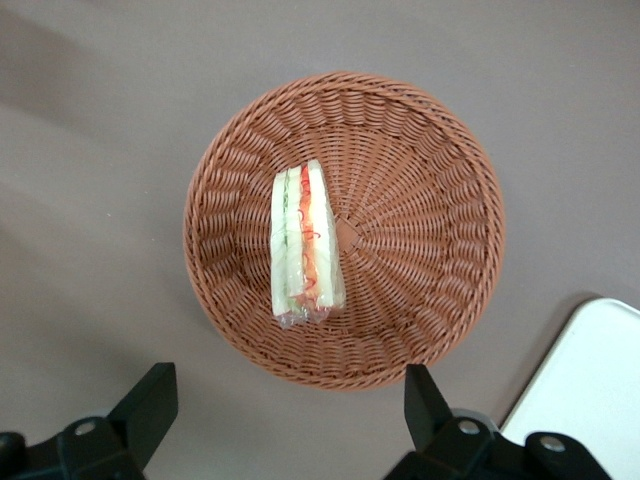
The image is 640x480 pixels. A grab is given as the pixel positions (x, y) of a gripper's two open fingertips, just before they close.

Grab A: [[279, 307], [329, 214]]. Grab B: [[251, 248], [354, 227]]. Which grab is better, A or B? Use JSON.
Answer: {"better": "B", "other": "finger_hits_object"}

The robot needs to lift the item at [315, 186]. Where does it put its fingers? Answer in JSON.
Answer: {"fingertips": [[251, 268], [357, 255]]}

